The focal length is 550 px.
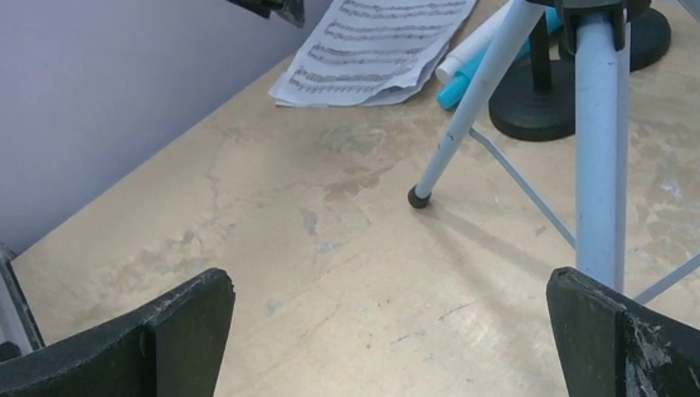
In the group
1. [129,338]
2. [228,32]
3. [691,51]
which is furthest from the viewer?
[228,32]

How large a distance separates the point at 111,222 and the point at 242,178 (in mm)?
163

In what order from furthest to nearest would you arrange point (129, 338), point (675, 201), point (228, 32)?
point (228, 32) > point (675, 201) > point (129, 338)

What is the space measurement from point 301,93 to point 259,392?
1.258 ft

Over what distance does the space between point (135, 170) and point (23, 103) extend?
0.137 meters

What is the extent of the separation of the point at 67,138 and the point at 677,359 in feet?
2.404

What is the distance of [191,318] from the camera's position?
12.3cm

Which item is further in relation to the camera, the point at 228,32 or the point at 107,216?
the point at 228,32

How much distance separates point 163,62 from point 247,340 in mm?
421

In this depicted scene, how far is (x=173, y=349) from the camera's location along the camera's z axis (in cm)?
11.2

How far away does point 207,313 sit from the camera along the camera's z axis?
5.17 inches

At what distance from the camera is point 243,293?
0.498m

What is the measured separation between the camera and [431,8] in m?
0.730

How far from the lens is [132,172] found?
0.707m

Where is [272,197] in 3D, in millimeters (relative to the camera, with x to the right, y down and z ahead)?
(-79, -1, 577)

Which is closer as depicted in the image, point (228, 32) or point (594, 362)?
point (594, 362)

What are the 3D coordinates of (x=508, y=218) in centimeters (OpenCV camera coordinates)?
(13.3, 1.7, 44.9)

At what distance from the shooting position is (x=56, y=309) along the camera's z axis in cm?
57.5

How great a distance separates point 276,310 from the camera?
472 mm

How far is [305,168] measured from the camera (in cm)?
59.1

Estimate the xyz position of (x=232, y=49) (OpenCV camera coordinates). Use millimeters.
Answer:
(-160, -203, 774)

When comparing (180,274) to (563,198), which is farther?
(180,274)

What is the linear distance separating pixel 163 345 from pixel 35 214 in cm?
69.6
